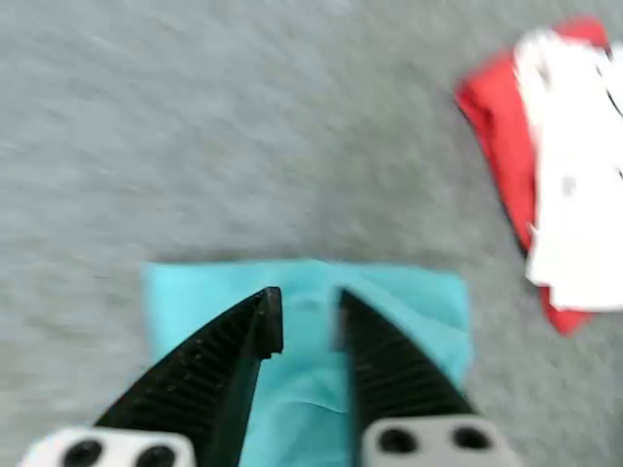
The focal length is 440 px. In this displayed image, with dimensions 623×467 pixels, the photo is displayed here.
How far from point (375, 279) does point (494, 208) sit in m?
0.099

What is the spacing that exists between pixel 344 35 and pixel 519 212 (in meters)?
0.157

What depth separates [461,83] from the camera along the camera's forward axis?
0.292 meters

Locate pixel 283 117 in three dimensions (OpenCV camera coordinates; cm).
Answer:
(-1.0, -6.5, 26.2)

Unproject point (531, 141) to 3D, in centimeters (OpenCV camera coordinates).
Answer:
(14.2, -5.3, 27.4)

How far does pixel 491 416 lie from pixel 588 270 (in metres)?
0.121

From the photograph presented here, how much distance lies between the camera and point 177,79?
9.78 inches

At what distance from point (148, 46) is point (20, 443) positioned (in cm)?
21.5

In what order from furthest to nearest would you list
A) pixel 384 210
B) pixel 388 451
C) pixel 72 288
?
pixel 384 210 > pixel 72 288 > pixel 388 451

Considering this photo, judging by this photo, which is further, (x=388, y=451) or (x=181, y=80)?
(x=181, y=80)

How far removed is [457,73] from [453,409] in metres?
0.260

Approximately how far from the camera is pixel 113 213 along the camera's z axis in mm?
234

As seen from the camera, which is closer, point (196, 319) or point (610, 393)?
point (196, 319)

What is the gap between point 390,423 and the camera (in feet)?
0.250

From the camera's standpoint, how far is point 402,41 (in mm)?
284

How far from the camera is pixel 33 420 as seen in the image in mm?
219

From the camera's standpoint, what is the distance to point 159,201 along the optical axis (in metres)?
0.240

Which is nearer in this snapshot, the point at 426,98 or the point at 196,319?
the point at 196,319

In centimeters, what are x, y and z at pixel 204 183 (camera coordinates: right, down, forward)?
(-5.3, -2.5, 24.7)

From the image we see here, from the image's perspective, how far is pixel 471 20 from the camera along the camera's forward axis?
298 mm

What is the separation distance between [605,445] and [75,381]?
1.110ft

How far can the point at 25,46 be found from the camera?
0.762ft

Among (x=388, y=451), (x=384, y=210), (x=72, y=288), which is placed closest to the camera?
(x=388, y=451)
